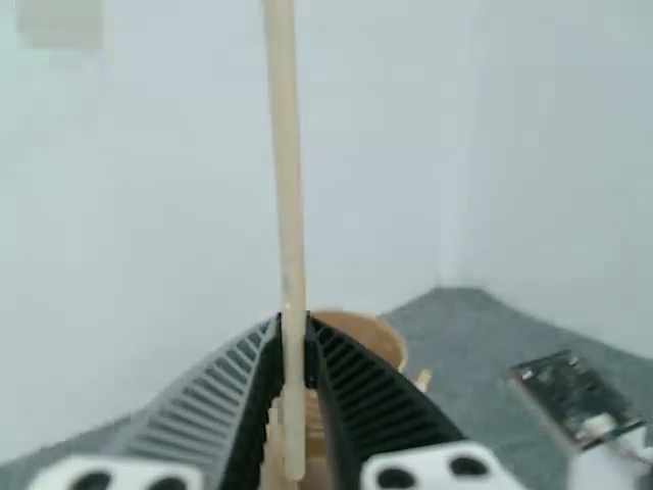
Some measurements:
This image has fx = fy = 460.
Quick one: depth of point 494,294 (cm)? Number only.
64.6
quick check: point 74,447 or point 382,68 closer to cam?
point 74,447
Depth reading at point 582,164 (cm)? Number only.
52.4
If I'm looking through this camera, how far away is point 77,96 (cm)? Number only.
35.3
Checking: how far is point 74,447 from point 588,311 (cm)? Number only.
56.7
Depth to point 588,311, please. [cm] Number only.
55.5
What's the distance from my viewpoint to point 597,90 (cm)? Number only.
49.6
